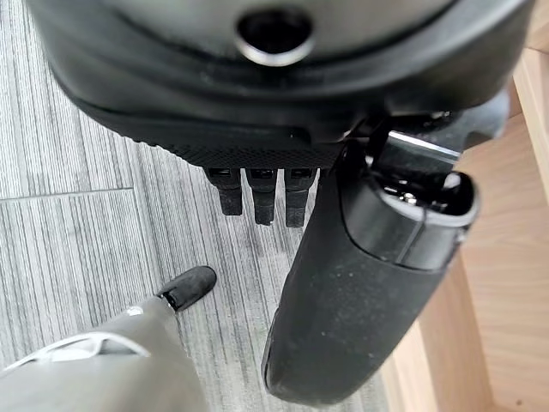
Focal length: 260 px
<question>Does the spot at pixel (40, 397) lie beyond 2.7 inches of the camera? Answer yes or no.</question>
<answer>Yes</answer>
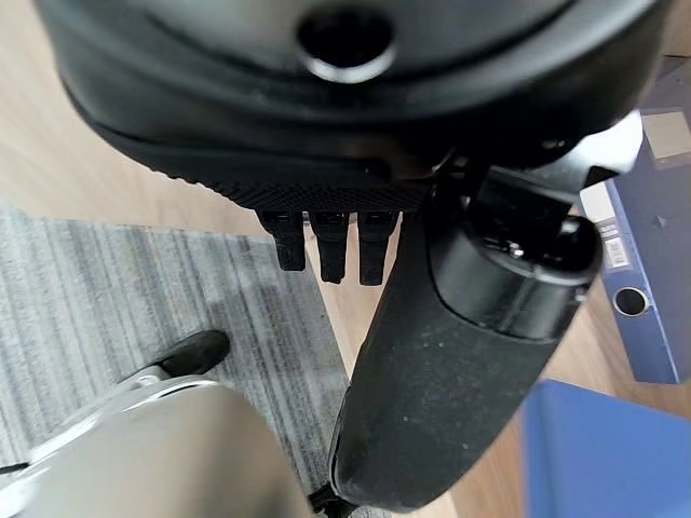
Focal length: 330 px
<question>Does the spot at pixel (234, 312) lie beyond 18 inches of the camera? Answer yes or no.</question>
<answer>Yes</answer>
